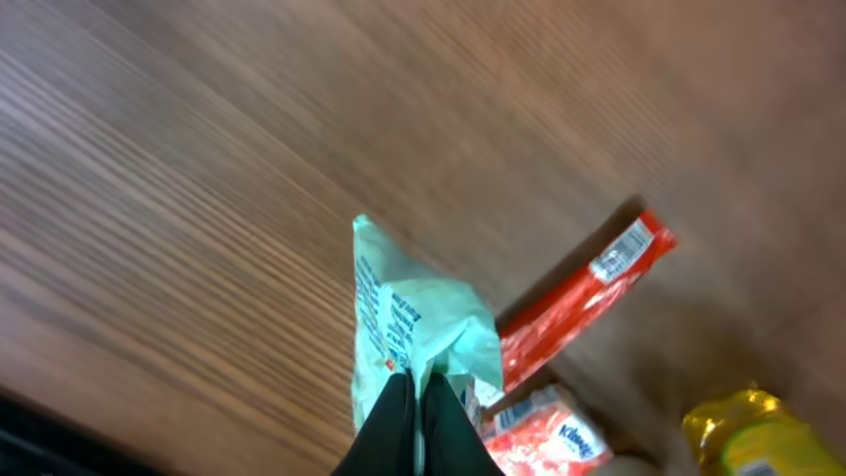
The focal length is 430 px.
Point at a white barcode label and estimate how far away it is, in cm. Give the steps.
Location: (629, 245)
Opposite edges: (598, 276), (648, 229)
Size in the image = √((648 - 598)² + (276 - 229)²) = 69 px
Real size ≈ 3.4 cm
Depth = focal length × real size / size in the image = 430 × 3.4 / 69 = 21.2 cm
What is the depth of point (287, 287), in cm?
24.2
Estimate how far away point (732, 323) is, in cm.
23.9
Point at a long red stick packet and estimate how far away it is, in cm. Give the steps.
Location: (559, 315)
Opposite edges: (562, 281), (594, 318)
Size in the image = √((594 - 562)² + (318 - 281)²) = 49 px
Real size ≈ 2.5 cm
Depth = focal length × real size / size in the image = 430 × 2.5 / 49 = 21.9 cm
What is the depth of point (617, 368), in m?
0.256
